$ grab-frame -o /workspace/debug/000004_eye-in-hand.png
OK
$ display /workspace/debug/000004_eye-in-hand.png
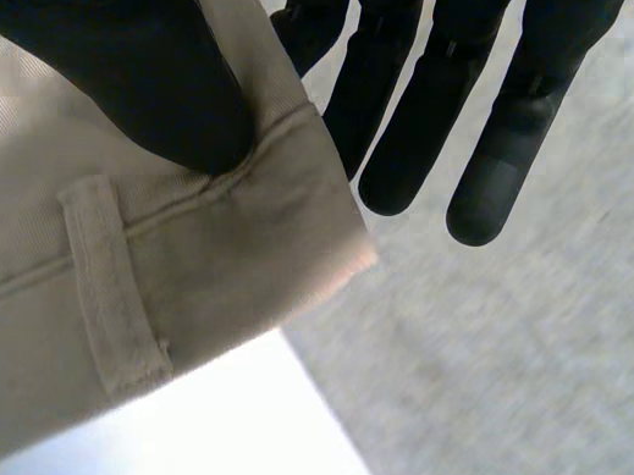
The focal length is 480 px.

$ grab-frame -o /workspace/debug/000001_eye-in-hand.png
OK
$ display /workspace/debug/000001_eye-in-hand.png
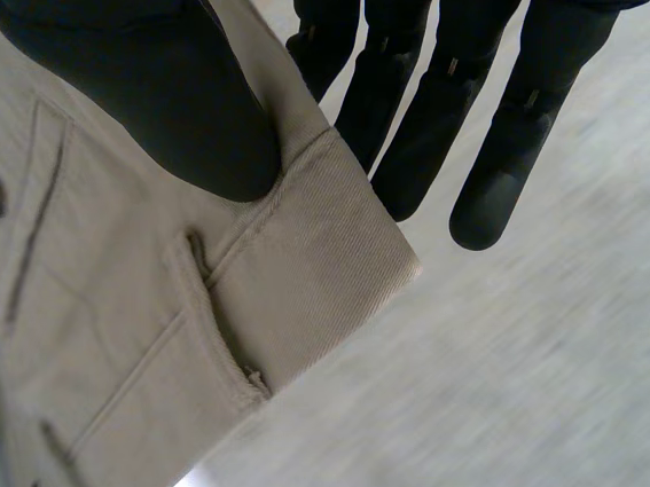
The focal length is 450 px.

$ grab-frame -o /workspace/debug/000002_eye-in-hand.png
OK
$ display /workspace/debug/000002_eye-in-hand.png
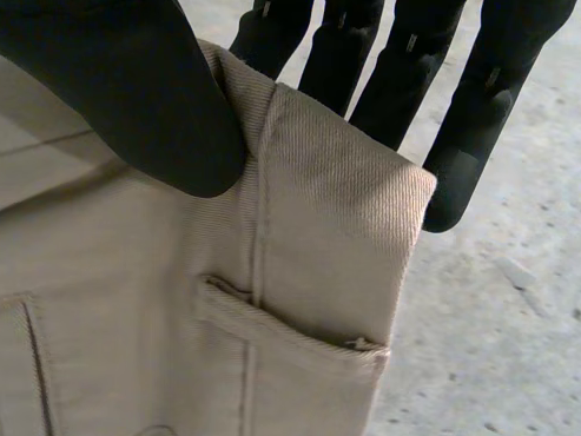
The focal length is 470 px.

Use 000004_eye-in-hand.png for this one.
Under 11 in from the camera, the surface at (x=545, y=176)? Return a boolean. false
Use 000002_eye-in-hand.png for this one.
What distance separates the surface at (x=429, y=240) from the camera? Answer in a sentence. The distance between the lens and the surface at (x=429, y=240) is 20.1 in.
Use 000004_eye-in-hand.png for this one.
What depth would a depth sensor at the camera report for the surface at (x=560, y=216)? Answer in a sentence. Seen from the camera, the surface at (x=560, y=216) lies at a depth of 22.6 in.
